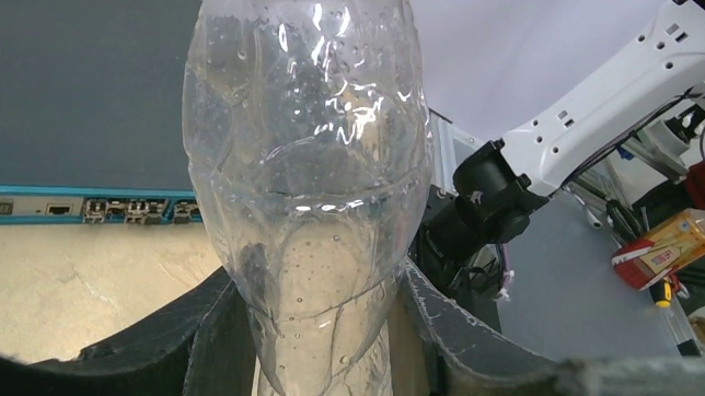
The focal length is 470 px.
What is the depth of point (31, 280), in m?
0.314
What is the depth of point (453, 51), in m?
0.718
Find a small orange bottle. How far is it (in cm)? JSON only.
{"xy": [683, 239], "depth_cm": 70.6}
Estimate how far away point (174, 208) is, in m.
0.381
